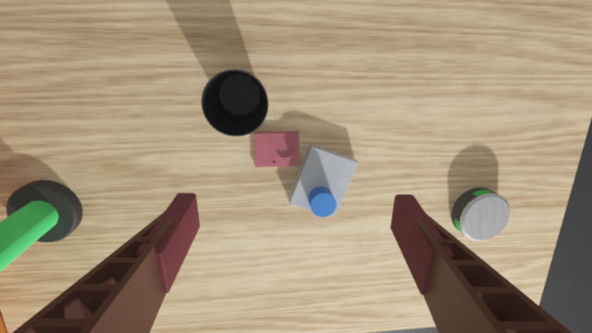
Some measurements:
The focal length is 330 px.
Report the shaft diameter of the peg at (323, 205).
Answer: 3.8 centimeters.
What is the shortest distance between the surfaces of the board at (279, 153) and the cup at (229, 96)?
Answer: 2.7 centimeters.
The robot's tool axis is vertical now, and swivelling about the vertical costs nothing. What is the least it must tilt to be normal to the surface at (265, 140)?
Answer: 0°.
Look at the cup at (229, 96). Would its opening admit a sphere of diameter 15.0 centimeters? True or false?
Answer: False.
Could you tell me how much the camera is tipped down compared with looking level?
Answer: 71°.
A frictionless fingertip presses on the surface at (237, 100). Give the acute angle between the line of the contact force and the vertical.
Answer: 0°.
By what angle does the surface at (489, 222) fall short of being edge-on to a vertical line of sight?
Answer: 90°.
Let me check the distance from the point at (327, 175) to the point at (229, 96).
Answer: 17.9 centimeters.
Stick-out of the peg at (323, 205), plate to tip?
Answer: 2.7 centimeters.
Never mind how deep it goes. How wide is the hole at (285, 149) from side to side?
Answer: 2.6 centimeters.
